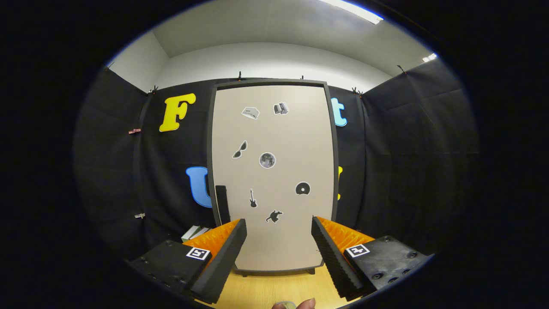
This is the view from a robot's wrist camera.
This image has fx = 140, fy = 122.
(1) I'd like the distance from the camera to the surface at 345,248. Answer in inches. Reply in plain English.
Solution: The camera sees the surface at 345,248 at a depth of 3.2 in.
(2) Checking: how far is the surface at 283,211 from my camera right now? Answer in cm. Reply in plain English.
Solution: Measured from the camera, the surface at 283,211 is 38.7 cm away.
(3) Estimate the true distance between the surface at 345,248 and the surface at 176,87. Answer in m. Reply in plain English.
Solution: The segment joining the surface at 345,248 and the surface at 176,87 has a length of 1.425 m.
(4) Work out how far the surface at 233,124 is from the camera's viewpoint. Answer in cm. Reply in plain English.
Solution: In this image, the depth of the surface at 233,124 is roughly 38.4 cm.
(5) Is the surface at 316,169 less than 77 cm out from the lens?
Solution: Yes
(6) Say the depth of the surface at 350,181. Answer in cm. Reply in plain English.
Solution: The range from the camera to the surface at 350,181 is 94.5 cm.
